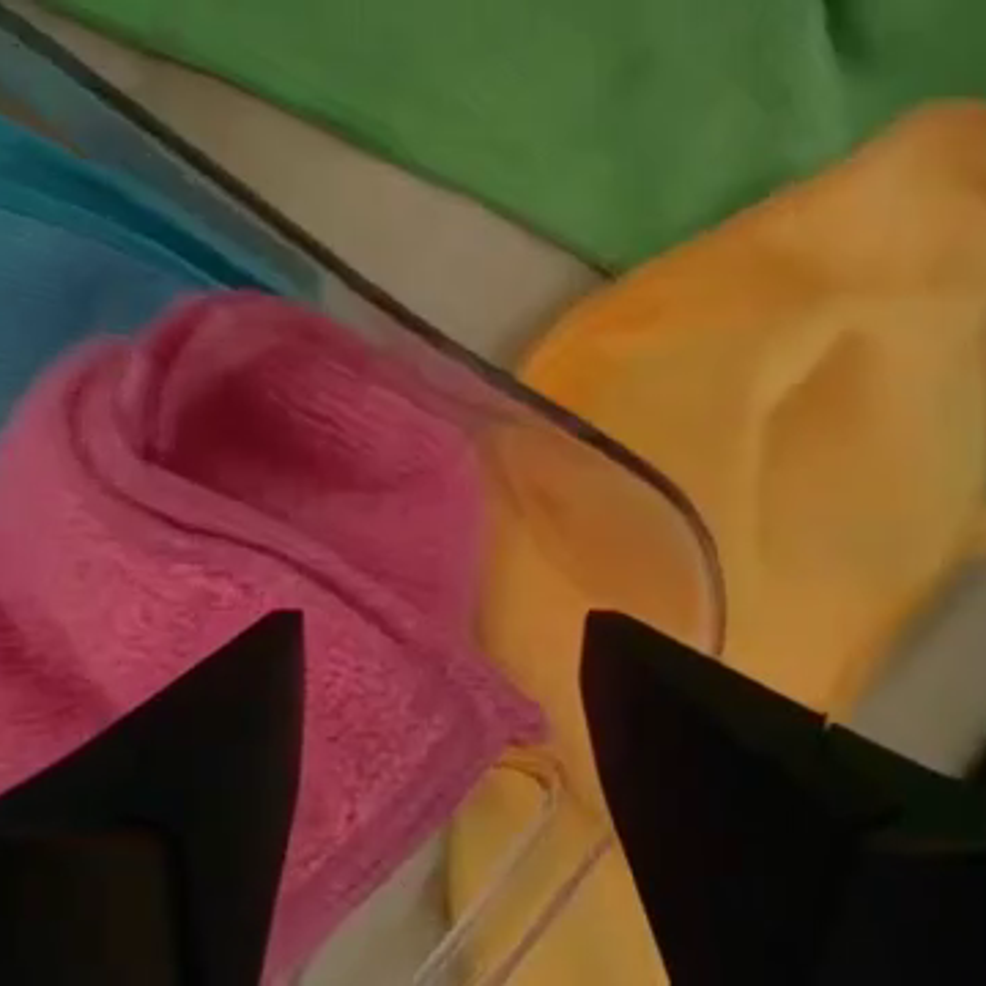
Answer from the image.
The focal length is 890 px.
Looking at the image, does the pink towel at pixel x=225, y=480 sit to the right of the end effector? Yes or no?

no

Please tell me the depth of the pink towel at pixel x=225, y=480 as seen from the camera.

147 mm

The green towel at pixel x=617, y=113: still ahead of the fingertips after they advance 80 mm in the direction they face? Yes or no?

yes

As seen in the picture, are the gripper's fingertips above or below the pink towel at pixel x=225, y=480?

below

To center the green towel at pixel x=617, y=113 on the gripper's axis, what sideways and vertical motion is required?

right by 41 mm; up by 69 mm

